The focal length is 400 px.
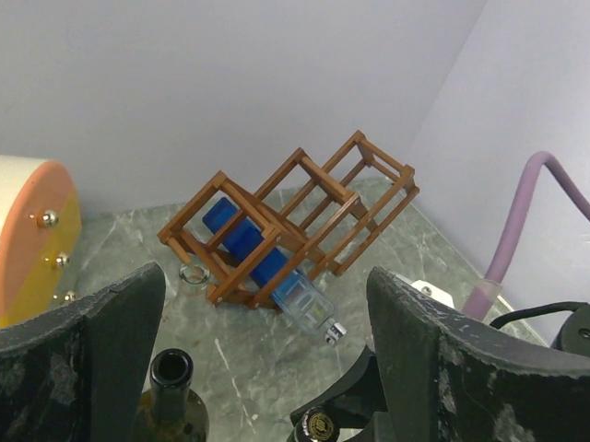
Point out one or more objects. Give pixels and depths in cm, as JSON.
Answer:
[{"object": "blue bottle", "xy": [244, 238], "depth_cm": 67.4}]

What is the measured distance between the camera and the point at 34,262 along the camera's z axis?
0.430 m

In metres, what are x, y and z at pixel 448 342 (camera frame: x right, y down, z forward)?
(0.030, 0.024, 0.079)

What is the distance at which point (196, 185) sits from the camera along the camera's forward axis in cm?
81.5

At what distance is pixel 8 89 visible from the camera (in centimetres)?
54.0

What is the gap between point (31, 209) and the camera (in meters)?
0.413

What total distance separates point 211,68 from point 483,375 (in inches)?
26.73

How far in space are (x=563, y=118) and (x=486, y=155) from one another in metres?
0.167

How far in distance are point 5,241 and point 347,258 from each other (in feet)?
1.935

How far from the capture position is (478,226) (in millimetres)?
936

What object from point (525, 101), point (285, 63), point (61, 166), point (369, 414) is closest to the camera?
point (369, 414)

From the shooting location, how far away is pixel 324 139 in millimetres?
898

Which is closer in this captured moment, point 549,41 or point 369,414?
point 369,414

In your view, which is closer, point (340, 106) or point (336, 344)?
point (336, 344)

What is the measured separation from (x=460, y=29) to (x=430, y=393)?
0.953 metres

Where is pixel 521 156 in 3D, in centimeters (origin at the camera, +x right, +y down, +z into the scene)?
(46.3, -13.3, 82.7)

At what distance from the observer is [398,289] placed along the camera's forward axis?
115mm

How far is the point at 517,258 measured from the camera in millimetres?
867
